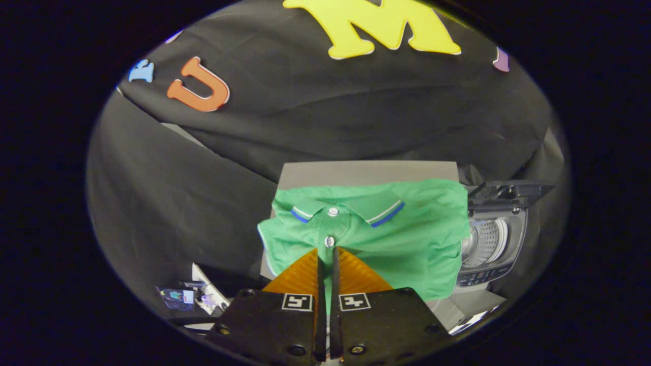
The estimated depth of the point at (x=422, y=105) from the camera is 452 mm.
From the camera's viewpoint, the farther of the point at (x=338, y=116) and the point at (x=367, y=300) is the point at (x=338, y=116).
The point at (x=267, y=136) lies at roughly 731 mm from the camera.
